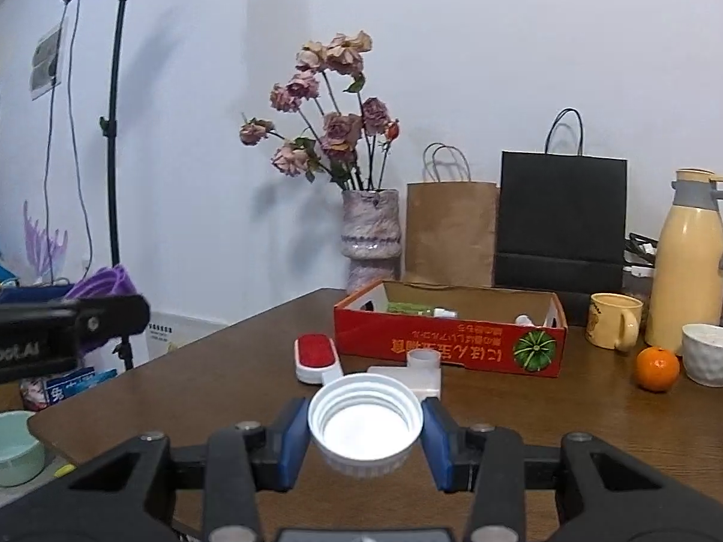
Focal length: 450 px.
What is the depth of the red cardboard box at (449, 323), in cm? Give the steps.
Physical size: about 32.6 cm
Opposite edges: (334, 312), (566, 336)
Size in pixels = sqrt((566 - 334)^2 + (336 - 312)^2) = 233 px
Depth = focal length * physical size / size in pixels = 450 * 32.6 / 233 = 63.0 cm
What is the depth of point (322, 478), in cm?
36.6
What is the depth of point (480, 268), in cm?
89.1
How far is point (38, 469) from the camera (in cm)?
126.3
